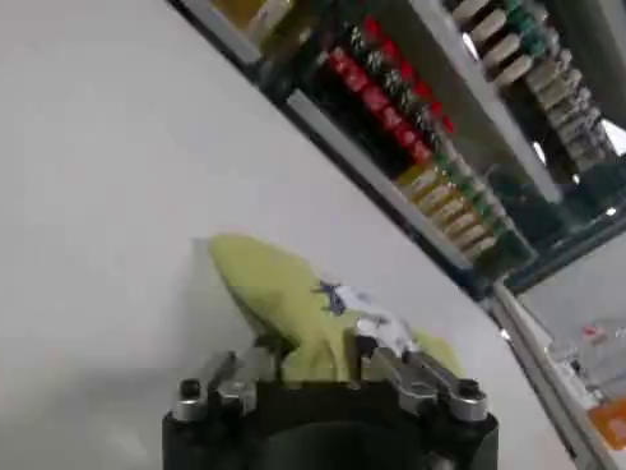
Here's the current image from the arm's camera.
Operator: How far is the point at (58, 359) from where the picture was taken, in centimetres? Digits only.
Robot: 13.5
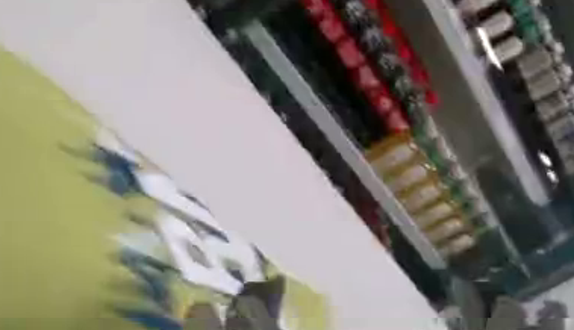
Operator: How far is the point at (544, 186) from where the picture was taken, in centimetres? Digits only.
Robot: 135.6
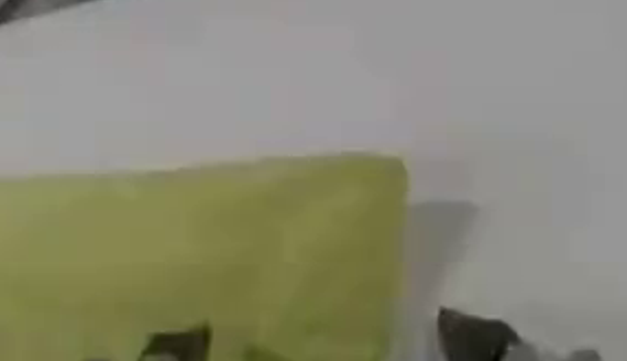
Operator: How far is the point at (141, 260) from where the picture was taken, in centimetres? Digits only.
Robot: 28.0
